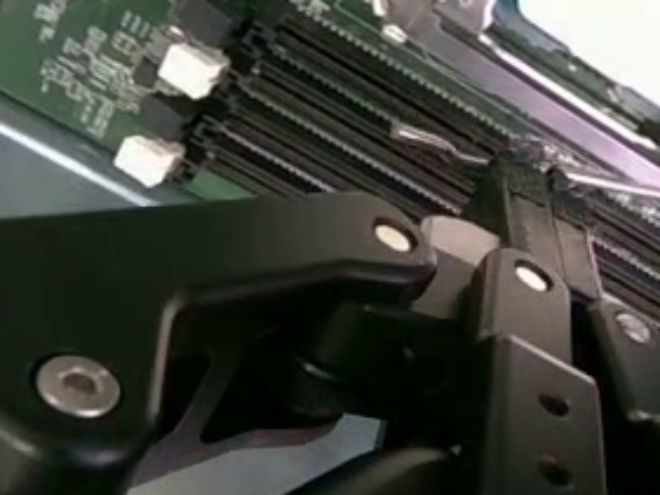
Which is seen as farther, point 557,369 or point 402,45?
point 402,45

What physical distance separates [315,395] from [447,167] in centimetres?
8.3

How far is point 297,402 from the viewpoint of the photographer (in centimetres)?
10.9

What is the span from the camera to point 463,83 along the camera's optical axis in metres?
0.171

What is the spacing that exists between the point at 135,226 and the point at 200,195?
9.9cm

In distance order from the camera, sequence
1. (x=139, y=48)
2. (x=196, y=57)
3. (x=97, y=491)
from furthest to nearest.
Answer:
(x=139, y=48), (x=196, y=57), (x=97, y=491)

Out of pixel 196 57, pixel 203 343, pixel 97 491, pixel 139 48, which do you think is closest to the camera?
pixel 97 491

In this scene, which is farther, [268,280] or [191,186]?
[191,186]

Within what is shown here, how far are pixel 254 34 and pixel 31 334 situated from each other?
0.092 meters

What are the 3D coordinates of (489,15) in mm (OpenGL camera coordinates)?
(27, 40, -158)

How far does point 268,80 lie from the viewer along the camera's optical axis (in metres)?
0.173

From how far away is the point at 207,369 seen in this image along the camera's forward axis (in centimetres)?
9.8

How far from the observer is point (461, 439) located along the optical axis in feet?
0.290

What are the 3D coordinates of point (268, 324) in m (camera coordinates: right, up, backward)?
(-0.006, -0.008, -0.101)

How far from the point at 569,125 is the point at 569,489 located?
10.6 centimetres

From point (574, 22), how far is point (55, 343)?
110 millimetres

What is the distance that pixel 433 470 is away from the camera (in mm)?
85

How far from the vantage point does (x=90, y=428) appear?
0.234 ft

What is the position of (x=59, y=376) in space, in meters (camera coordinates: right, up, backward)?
(-0.020, -0.010, -0.074)

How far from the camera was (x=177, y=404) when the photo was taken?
0.315 ft

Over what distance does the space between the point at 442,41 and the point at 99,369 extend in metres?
0.107

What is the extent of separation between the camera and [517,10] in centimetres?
15.7

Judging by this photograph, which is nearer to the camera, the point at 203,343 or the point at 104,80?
the point at 203,343
